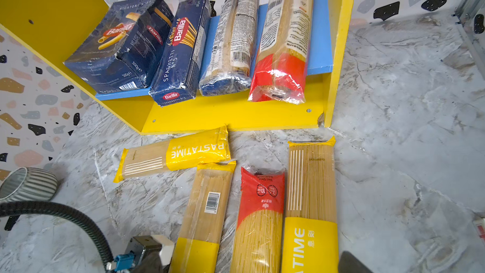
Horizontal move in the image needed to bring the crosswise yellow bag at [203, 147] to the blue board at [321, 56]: right.
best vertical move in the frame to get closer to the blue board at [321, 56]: up
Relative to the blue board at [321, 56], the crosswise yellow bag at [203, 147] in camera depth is farther.
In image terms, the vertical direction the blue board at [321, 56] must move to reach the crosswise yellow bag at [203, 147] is down.
